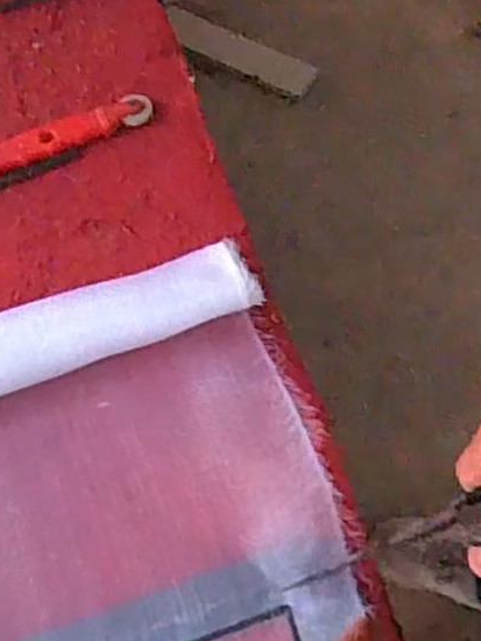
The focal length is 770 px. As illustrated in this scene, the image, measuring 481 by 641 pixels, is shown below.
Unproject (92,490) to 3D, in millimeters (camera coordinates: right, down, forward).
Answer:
(-106, 120, 569)

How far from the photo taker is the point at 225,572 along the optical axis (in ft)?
1.756

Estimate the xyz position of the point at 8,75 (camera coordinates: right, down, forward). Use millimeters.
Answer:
(-228, -240, 729)

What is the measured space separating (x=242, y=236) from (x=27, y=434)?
0.789 feet

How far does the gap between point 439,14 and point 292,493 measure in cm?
178.4

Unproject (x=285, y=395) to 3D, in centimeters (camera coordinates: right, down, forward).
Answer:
(3.3, 5.3, 56.6)

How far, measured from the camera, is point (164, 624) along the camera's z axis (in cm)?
52.5

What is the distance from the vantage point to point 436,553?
487 mm

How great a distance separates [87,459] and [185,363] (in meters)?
0.100

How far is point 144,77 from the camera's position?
0.719 m

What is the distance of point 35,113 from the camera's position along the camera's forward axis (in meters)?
0.717

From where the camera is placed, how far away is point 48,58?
0.730 metres

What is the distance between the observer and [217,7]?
2029 mm

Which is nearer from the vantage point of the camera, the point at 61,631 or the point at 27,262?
the point at 61,631

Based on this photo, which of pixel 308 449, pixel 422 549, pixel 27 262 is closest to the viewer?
pixel 422 549

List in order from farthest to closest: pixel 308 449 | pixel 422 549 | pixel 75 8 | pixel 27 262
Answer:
pixel 75 8, pixel 27 262, pixel 308 449, pixel 422 549

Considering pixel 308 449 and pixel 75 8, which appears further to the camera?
pixel 75 8

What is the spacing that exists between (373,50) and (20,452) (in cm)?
174.9

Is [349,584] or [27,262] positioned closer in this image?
[349,584]

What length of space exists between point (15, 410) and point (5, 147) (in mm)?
238

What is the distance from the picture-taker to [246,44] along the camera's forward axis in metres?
1.801

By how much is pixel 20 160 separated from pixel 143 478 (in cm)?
30.4

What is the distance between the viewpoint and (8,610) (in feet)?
1.748
